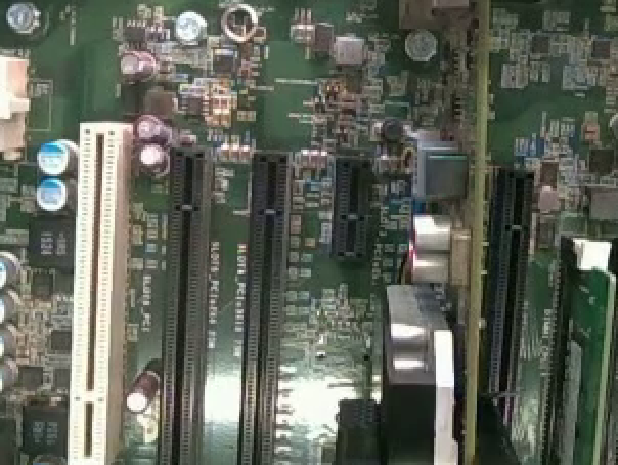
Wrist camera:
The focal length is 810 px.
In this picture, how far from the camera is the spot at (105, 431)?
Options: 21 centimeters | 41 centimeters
21 centimeters
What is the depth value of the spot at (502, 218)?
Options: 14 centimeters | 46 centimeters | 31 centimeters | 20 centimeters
20 centimeters
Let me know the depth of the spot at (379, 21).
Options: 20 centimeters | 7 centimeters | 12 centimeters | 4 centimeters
20 centimeters
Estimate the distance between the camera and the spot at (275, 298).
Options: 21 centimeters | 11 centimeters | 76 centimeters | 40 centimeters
21 centimeters
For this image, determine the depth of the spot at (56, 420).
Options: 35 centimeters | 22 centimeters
22 centimeters
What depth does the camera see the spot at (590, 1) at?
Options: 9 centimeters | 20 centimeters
20 centimeters
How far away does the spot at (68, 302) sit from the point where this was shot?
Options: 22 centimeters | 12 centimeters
22 centimeters
